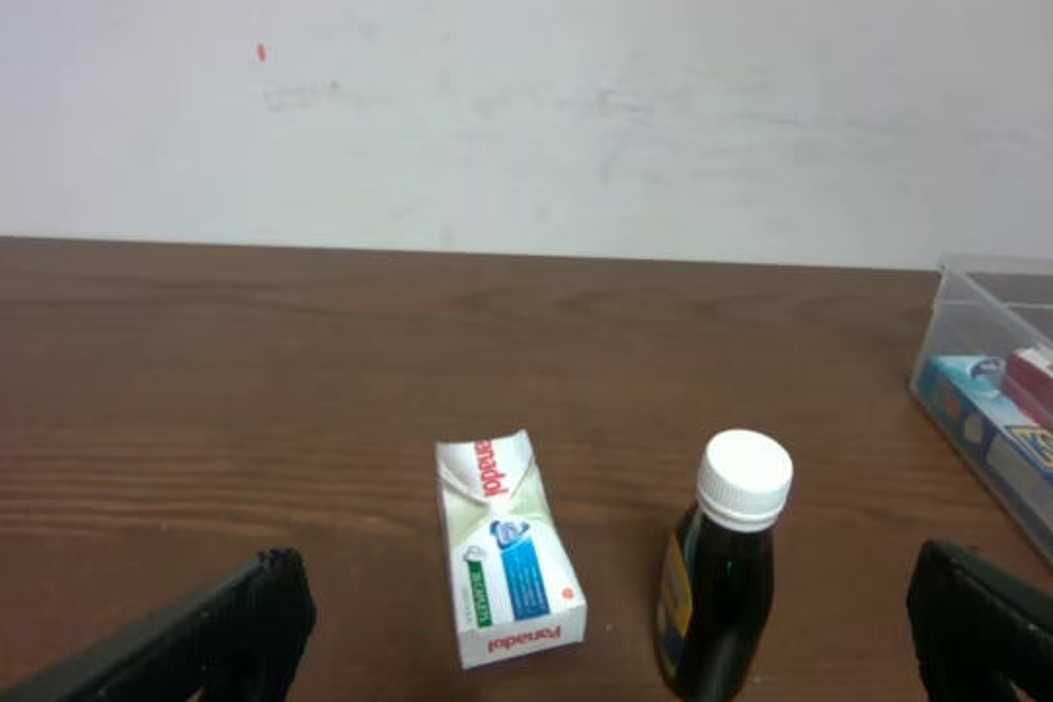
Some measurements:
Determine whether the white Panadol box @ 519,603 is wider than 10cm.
Nope
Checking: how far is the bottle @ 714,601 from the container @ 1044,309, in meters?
0.358m
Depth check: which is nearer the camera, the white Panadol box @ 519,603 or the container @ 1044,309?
The white Panadol box
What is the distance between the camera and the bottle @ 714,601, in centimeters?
22.1cm
